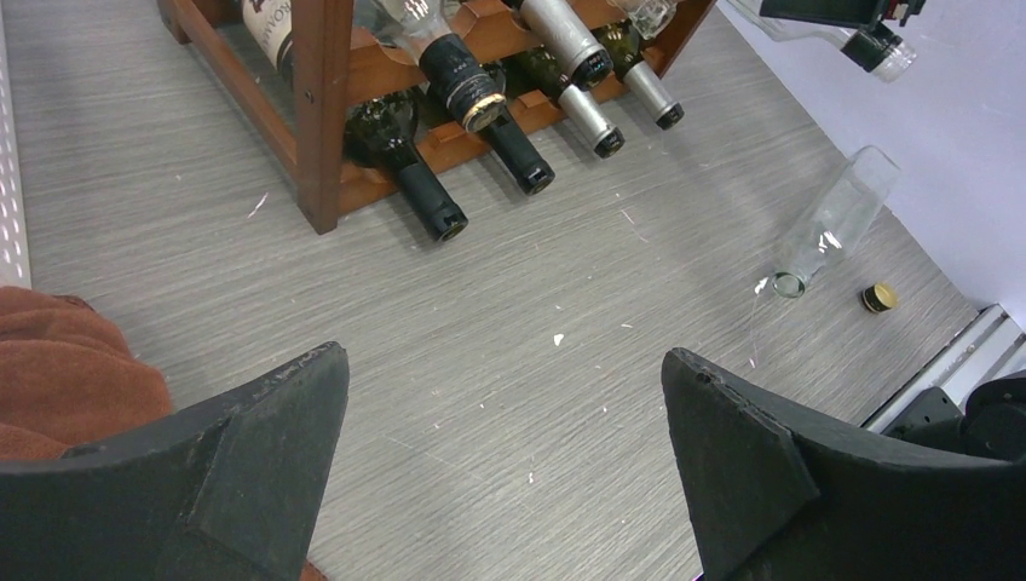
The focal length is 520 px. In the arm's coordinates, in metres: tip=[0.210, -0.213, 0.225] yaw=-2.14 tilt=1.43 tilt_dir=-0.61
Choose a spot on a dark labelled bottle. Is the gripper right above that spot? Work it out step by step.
Dark labelled bottle: pixel (600, 136)
Where the gripper would land: (399, 491)
Offset right in the image ~ 0.137 m
Offset up in the image ~ 0.304 m
Image right, in the arm's axes = (cos(yaw), sin(yaw)) = (cos(-2.14), sin(-2.14)) = (-0.539, -0.842)
Image up, in the arm's axes = (-sin(yaw), cos(yaw)) = (0.842, -0.539)
Move = offset right * image right + offset up * image up = 0.137 * (-0.539, -0.842) + 0.304 * (0.842, -0.539) = (0.182, -0.279) m
Goal = tip + move = (0.210, -0.213) + (0.182, -0.279) = (0.392, -0.492) m
Distance to move = sqrt(0.182**2 + (-0.279)**2) = 0.333 m
Lined up (within 0.02 m)? 0.333 >= 0.02, so no
